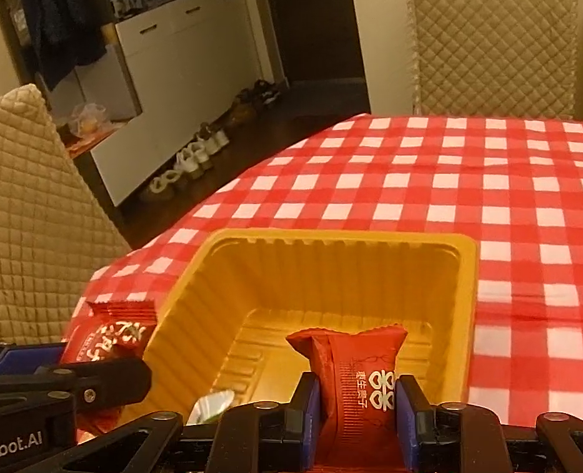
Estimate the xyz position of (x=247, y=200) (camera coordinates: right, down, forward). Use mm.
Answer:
(-54, -43, 559)

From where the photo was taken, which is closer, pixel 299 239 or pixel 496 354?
pixel 496 354

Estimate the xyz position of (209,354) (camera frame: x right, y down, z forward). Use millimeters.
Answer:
(-65, 90, 350)

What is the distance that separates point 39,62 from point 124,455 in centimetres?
227.1

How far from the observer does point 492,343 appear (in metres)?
0.309

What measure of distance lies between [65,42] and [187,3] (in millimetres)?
854

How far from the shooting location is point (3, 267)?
0.777 m

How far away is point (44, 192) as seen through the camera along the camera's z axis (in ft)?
2.886

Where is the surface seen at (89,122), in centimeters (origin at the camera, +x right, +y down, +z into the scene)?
(-102.1, -57.7, 214.2)

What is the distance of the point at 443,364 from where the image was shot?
0.245m

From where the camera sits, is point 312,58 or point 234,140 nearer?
point 234,140

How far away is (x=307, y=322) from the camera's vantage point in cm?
37.1

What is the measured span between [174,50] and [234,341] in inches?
94.87

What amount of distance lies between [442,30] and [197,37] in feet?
6.253

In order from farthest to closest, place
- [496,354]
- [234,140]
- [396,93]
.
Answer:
[234,140] > [396,93] > [496,354]

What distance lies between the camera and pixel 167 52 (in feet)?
7.773

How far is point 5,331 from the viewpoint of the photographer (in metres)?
0.755

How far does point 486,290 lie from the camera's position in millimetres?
351

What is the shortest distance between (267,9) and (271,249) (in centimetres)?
314.0

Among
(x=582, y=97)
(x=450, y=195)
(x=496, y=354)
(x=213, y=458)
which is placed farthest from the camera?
(x=582, y=97)

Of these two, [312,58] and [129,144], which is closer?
[129,144]

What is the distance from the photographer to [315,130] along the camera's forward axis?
103.36 inches

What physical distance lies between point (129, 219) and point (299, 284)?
2070 millimetres
